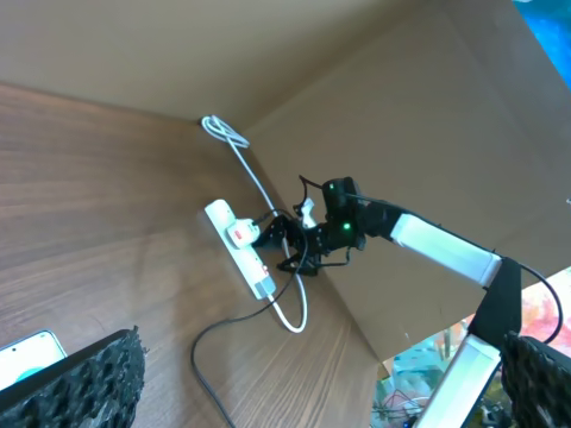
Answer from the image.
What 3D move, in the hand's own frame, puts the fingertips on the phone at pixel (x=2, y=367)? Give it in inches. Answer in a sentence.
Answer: In the end effector's own frame, reaching the phone at pixel (x=2, y=367) takes a move of 10.3 inches to the left, 6.8 inches down and 5.9 inches forward.
